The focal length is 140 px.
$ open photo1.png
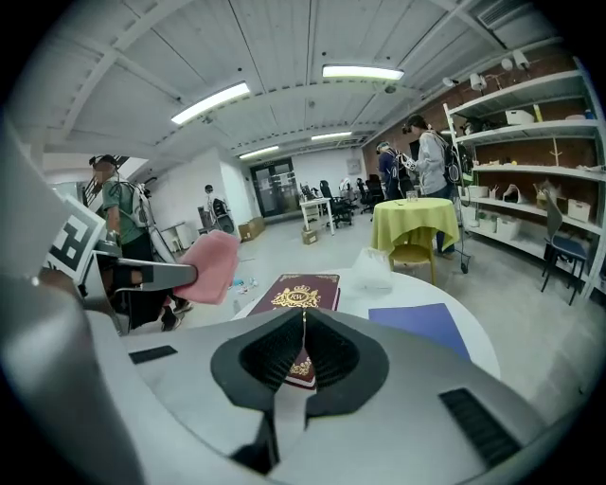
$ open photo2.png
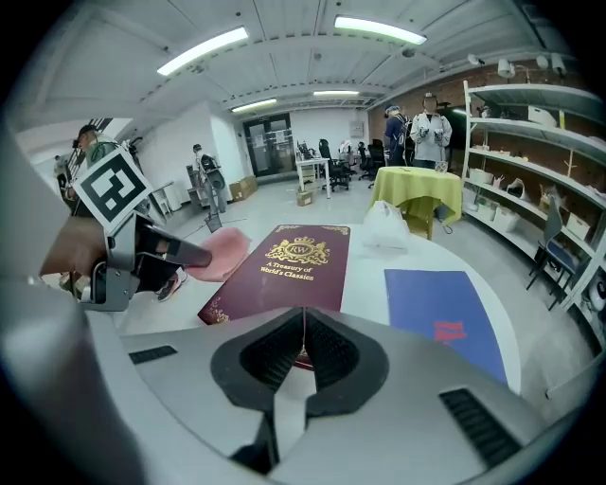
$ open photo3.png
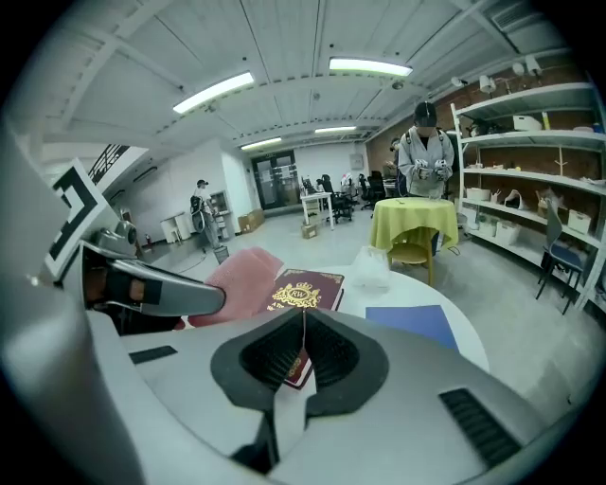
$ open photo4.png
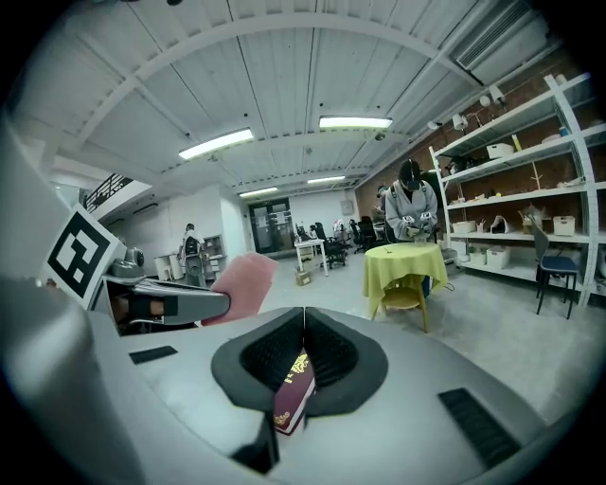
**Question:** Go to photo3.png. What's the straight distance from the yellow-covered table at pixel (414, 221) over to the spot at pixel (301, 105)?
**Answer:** 140.1 inches

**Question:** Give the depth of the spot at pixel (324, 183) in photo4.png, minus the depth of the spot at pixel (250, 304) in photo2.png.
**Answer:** 179.4 inches

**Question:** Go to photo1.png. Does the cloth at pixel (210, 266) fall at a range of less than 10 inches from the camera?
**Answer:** yes

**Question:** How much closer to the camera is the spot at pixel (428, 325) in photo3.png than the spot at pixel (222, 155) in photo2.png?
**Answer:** 118.5 inches

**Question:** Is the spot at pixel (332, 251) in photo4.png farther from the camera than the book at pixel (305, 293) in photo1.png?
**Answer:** yes

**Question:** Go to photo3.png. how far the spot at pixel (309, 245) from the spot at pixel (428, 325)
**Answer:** 84.2 inches

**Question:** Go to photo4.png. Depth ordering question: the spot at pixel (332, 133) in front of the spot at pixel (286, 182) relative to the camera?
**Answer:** yes

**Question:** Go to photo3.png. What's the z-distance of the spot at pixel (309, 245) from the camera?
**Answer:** 90.9 inches

